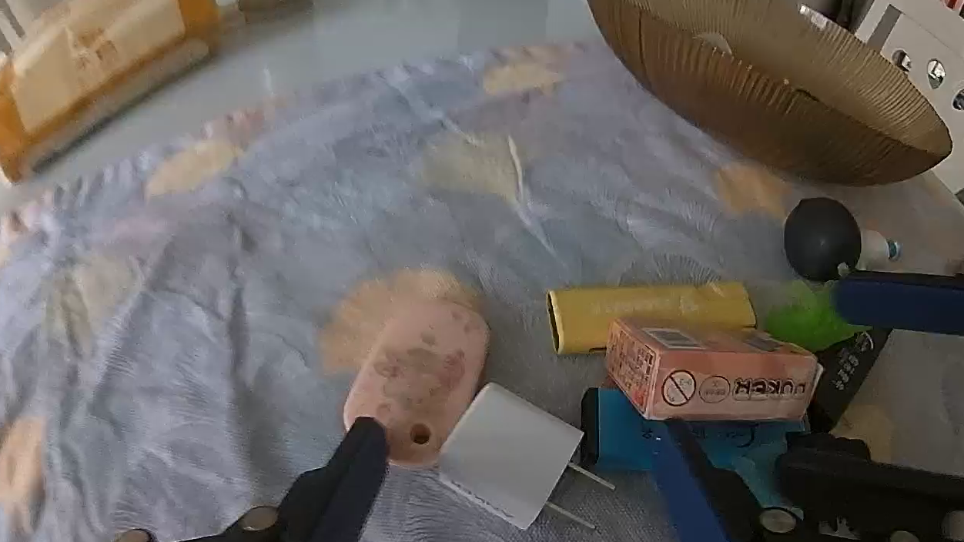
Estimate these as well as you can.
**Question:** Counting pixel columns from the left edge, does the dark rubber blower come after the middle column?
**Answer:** yes

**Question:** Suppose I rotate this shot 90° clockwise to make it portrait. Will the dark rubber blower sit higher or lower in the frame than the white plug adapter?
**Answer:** lower

